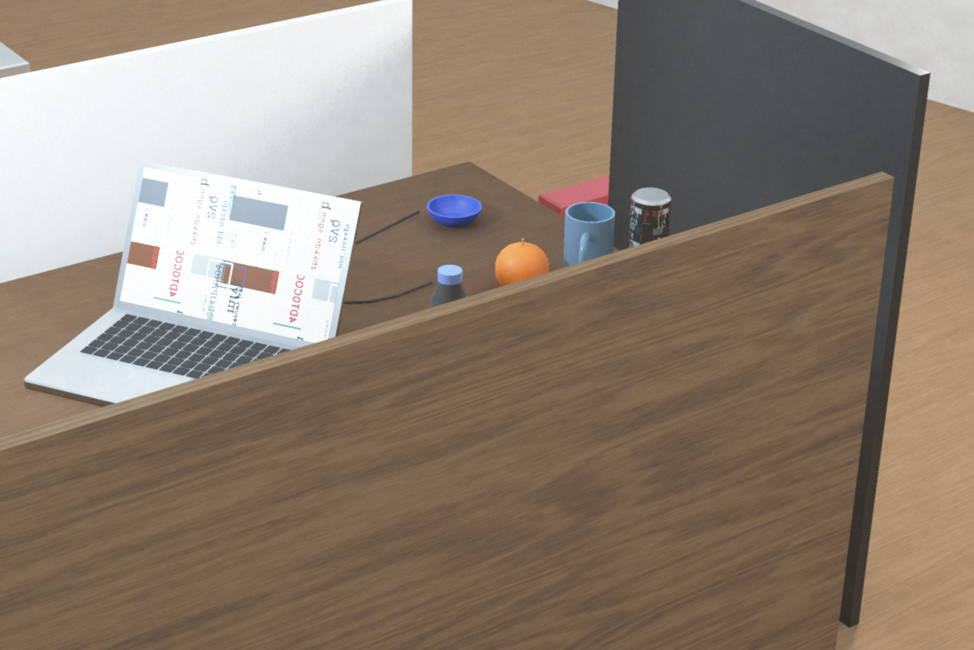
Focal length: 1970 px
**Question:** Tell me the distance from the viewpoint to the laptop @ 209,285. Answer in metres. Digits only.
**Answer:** 2.54

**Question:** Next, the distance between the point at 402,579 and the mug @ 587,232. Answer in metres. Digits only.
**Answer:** 0.70

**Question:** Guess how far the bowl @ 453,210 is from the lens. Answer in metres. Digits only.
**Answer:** 2.88

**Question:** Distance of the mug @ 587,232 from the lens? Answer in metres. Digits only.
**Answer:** 2.63

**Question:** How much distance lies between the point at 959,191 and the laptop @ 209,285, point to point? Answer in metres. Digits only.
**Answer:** 2.46

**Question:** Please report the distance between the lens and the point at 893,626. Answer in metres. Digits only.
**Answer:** 3.05

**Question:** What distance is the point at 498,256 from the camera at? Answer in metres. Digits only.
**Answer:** 2.65

